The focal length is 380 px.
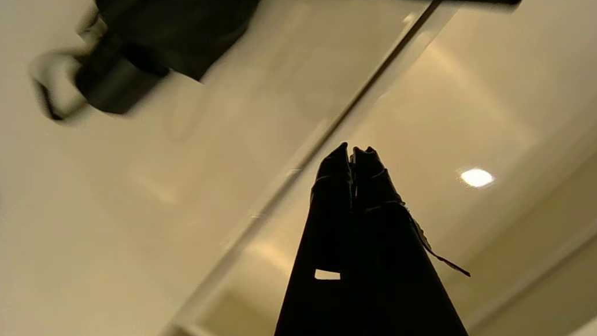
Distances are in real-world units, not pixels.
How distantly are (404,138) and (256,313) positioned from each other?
23.1 cm

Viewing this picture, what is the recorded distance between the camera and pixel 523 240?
0.310m

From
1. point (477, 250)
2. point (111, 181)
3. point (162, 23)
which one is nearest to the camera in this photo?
point (162, 23)

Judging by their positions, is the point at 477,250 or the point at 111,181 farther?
the point at 477,250

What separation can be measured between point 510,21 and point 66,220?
354mm

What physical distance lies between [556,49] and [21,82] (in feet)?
1.229

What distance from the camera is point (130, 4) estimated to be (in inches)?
6.23

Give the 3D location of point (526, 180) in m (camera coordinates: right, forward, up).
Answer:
(0.197, 0.314, -0.011)

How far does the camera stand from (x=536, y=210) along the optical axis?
0.317 meters

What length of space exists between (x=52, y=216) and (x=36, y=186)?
0.024m

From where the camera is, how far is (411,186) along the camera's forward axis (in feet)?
1.064

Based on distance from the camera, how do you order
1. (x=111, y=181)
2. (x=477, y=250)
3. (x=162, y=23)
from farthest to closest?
(x=477, y=250)
(x=111, y=181)
(x=162, y=23)

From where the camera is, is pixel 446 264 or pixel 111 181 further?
pixel 446 264

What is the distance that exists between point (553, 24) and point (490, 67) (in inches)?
2.04

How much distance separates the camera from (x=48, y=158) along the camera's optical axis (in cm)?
25.9

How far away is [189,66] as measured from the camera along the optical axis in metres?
0.186

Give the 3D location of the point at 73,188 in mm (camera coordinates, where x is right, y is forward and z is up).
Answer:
(-155, 263, -15)

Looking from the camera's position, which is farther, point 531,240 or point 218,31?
point 531,240

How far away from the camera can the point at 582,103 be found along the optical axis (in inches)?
11.41

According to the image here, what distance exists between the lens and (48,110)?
0.814ft

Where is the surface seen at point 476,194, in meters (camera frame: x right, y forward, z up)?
(0.157, 0.322, -0.023)

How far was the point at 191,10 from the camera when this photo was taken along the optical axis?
163 mm

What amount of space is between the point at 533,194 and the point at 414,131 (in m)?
0.122
